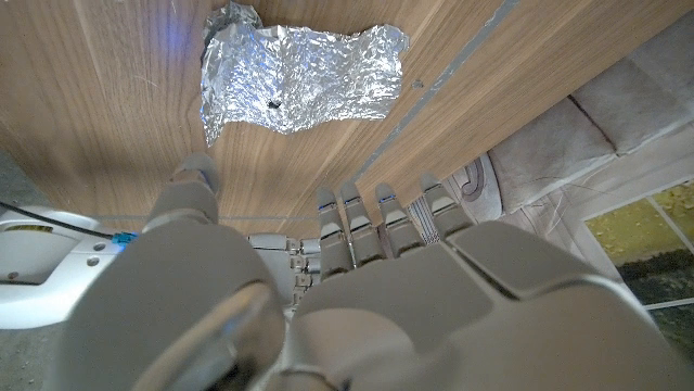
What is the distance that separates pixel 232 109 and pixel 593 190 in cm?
55.4

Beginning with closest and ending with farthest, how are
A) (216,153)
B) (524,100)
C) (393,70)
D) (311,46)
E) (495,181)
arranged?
(311,46) → (393,70) → (216,153) → (524,100) → (495,181)

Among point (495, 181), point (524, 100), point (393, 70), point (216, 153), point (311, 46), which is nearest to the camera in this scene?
point (311, 46)

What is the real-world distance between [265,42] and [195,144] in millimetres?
186

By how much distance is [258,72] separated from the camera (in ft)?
0.806

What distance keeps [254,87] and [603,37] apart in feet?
1.506

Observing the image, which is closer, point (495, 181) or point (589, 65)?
point (589, 65)

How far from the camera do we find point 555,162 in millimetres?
436

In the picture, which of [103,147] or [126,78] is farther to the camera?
[103,147]

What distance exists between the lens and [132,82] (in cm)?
24.5

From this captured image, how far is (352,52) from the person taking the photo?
249 millimetres

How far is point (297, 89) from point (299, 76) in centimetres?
1.5

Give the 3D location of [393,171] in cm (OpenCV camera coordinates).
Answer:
(10.9, -6.0, 51.4)

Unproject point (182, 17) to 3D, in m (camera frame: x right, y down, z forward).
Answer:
(-0.137, -0.145, 0.208)

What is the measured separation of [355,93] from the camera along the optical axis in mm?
304

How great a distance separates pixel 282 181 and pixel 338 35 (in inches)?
10.93

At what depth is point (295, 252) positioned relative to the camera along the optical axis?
0.308m

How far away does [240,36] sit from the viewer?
21.3 centimetres

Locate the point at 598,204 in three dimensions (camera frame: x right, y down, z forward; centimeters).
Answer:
(40.9, 0.5, 38.6)

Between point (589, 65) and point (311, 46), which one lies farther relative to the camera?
point (589, 65)

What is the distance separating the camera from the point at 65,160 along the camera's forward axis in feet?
1.017

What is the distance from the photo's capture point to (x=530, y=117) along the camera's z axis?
45.4 centimetres

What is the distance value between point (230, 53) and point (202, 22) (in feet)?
0.101
